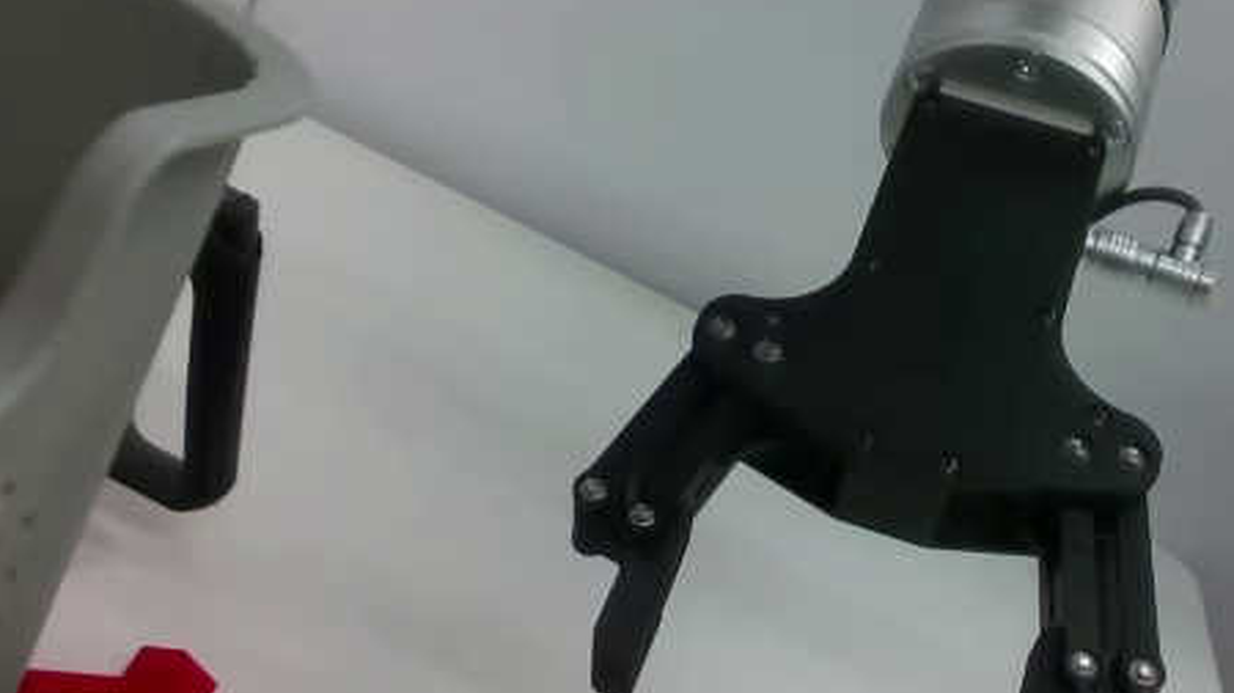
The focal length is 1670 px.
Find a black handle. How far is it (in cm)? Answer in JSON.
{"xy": [193, 482], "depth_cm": 46.8}
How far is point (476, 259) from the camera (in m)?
0.813
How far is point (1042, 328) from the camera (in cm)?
32.9
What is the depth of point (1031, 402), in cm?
32.5
